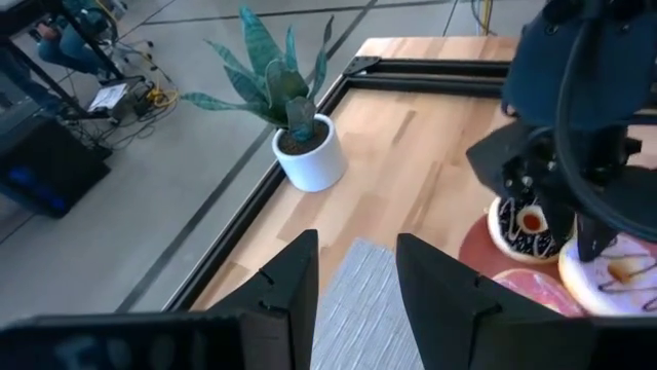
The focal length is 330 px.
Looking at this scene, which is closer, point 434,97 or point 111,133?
point 434,97

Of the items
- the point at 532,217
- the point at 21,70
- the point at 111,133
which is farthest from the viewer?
the point at 111,133

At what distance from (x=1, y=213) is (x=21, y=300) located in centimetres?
110.5

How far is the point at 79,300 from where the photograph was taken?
170.0cm

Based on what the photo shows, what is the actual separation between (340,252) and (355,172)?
0.449ft

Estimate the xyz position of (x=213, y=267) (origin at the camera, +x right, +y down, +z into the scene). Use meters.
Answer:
(-0.165, 0.111, 0.461)

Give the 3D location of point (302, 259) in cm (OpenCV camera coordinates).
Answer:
(-0.7, 1.8, 8.3)

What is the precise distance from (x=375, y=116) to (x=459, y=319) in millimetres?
536

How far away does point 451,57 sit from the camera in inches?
24.44

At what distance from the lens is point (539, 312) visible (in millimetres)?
60

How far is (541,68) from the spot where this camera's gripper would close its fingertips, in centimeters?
14.6

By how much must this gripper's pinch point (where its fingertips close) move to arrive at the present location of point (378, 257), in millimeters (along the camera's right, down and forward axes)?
(47, 66, 296)

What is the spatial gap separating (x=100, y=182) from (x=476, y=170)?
2.76 m

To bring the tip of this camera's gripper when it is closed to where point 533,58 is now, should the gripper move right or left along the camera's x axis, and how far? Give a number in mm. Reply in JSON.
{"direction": "right", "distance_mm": 97}

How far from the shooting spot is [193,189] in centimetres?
203.1

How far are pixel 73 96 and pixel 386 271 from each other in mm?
3633

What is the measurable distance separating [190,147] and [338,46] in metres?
1.41

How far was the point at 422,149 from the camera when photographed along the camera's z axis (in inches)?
19.63

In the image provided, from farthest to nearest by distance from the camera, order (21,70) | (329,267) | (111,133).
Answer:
(111,133)
(21,70)
(329,267)

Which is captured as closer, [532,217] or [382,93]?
[532,217]

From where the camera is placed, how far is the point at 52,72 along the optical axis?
290.7cm

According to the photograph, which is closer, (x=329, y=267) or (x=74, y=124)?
(x=329, y=267)

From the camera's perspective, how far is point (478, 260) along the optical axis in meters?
0.34

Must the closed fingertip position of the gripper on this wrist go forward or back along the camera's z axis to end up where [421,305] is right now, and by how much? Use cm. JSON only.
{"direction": "back", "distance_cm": 2.4}

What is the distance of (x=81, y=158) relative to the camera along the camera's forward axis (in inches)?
88.94

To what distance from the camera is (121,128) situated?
280.0cm

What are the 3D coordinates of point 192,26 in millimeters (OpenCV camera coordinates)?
(-1676, -1949, 3978)
